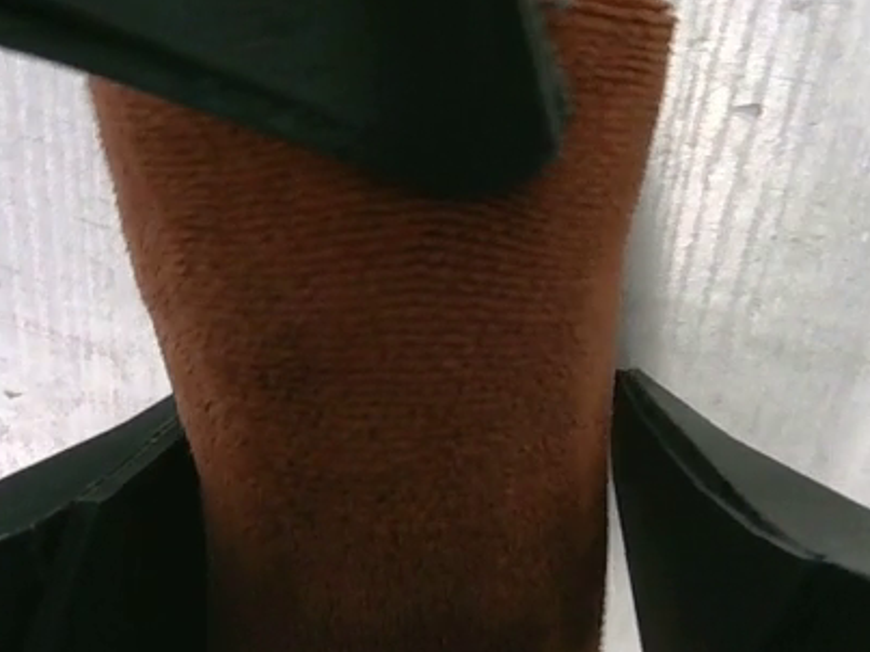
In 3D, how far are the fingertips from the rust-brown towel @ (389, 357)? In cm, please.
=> 6.0
